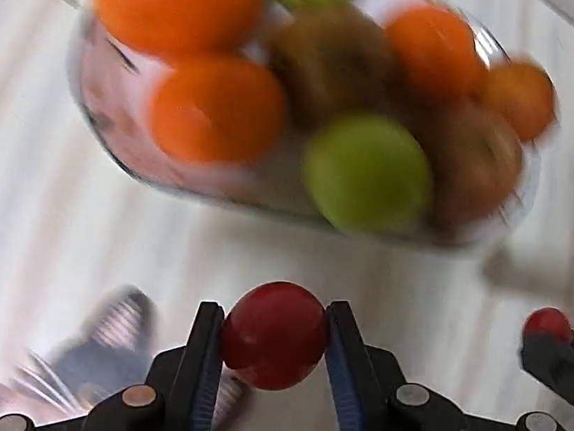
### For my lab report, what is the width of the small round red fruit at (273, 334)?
2.7 centimeters.

